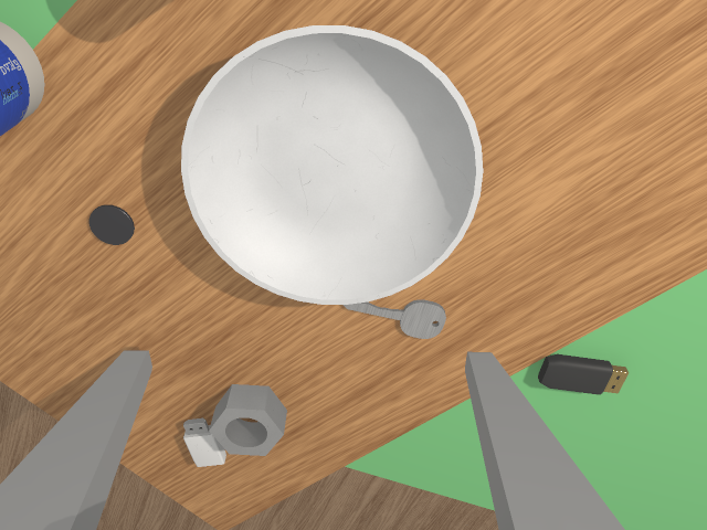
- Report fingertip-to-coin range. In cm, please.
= 18.3
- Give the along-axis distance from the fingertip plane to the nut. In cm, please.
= 13.0
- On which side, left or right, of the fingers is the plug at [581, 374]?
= right
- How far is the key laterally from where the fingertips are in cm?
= 4.6 to the right
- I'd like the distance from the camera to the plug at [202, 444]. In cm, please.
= 38.9
